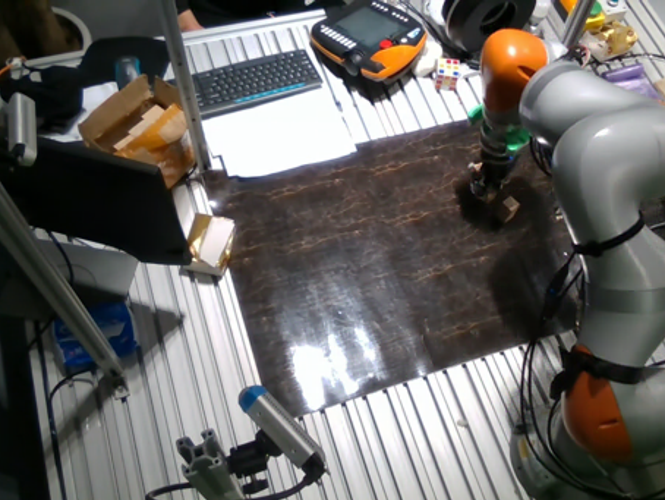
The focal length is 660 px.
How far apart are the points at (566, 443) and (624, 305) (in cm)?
23.0
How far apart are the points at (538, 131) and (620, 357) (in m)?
0.383
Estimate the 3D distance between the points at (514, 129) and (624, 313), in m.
0.529
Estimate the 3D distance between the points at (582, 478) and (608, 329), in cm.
34.0
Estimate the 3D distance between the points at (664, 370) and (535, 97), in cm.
47.3
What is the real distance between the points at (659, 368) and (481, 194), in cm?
64.9
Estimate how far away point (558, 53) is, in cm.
123.4
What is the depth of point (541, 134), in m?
1.080
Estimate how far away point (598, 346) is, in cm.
96.5
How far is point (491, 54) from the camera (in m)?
1.216
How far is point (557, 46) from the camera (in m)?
1.240
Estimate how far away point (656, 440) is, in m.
0.959
